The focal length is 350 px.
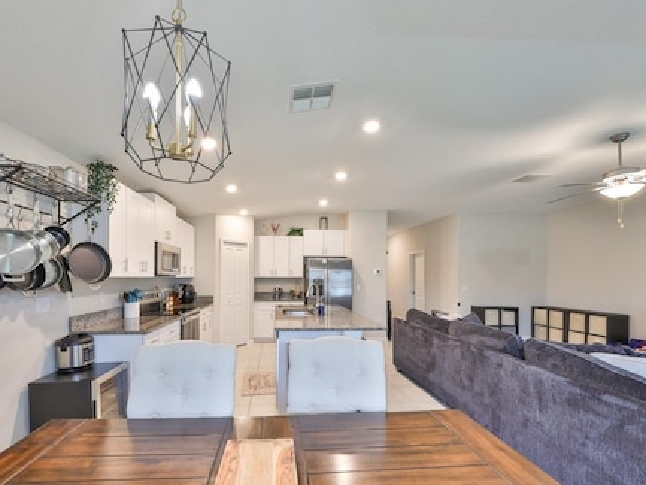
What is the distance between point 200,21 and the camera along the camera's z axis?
5.70ft

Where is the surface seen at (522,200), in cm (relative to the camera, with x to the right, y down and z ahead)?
(321, -63, 614)

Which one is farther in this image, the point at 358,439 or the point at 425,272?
the point at 425,272

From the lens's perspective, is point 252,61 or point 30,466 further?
point 252,61

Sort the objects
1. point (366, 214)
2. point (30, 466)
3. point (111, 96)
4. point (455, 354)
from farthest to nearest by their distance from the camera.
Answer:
1. point (366, 214)
2. point (455, 354)
3. point (111, 96)
4. point (30, 466)

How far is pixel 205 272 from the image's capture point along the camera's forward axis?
6.18m

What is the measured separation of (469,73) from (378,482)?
233cm

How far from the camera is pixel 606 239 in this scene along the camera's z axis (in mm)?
6214

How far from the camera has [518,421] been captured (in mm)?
2440

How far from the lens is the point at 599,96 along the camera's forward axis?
280 centimetres

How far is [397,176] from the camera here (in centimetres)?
448

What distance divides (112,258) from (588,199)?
23.6 ft

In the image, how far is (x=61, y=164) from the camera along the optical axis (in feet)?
9.73

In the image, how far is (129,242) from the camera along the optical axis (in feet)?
11.2

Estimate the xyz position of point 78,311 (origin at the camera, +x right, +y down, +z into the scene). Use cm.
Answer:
(-230, 65, 300)

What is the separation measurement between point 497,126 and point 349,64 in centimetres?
165

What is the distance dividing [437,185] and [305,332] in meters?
2.94

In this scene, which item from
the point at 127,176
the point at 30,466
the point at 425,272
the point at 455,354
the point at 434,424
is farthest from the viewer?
the point at 425,272

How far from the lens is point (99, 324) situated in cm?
324

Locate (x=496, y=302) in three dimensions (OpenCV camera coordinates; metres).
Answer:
(3.29, 1.22, 7.02)

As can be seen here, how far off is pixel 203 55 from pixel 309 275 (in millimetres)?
4456

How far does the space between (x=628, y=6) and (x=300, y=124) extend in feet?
6.26

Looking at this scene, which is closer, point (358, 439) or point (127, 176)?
point (358, 439)
